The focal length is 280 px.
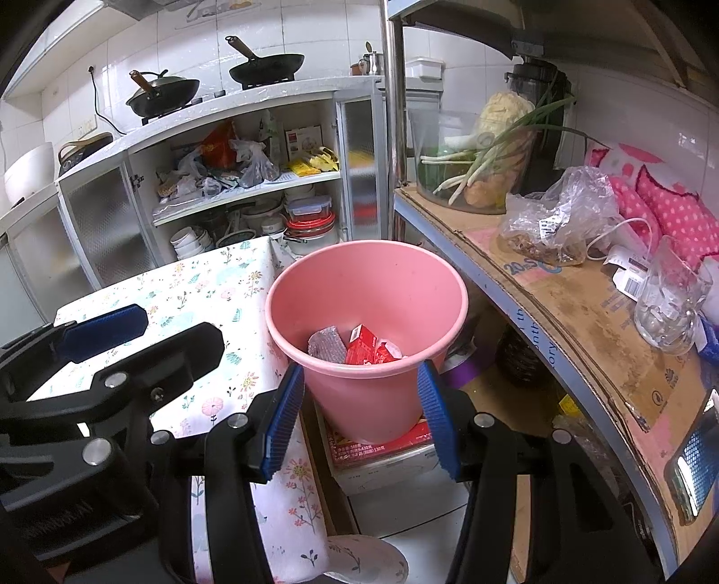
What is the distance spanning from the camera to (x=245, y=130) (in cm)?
103.9

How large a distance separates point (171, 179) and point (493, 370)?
1.321 metres

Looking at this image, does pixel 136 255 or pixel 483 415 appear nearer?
pixel 483 415

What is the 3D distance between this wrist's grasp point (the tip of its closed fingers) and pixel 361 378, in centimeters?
9.8

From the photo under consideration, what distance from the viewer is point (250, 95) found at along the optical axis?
63.5 cm

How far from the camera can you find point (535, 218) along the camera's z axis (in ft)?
0.806

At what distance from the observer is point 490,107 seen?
0.309 metres

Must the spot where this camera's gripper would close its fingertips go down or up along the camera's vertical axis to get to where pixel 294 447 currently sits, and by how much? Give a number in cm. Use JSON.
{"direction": "down", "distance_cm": 7.7}

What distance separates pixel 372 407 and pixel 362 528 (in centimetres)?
42.4

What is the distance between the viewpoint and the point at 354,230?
1004 millimetres

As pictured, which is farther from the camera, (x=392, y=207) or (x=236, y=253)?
(x=392, y=207)

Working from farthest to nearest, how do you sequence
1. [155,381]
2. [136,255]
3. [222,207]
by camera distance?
[222,207]
[136,255]
[155,381]

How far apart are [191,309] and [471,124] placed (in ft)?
1.523

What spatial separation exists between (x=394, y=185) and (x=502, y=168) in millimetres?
223

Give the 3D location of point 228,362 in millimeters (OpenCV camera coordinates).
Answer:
(-133, 67, 248)

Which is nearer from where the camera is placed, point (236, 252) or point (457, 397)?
point (457, 397)

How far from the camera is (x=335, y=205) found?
3.765ft

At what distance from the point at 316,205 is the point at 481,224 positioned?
2.773 feet

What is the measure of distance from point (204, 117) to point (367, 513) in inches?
46.23

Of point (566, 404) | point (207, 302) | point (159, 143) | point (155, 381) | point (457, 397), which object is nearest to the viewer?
point (155, 381)

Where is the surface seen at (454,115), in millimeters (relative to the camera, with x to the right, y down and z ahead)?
(137, -266, 328)

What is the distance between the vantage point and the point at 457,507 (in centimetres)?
46.1

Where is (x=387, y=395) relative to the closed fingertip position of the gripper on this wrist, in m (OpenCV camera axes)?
(0.024, 0.061, 0.128)

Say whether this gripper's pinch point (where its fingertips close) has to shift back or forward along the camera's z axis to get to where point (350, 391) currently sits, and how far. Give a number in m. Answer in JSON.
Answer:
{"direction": "forward", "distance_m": 0.121}

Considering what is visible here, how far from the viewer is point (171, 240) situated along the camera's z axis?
3.148 ft

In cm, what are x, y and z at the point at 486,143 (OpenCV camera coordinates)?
(17.0, -20.7, 30.7)

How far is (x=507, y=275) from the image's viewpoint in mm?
269
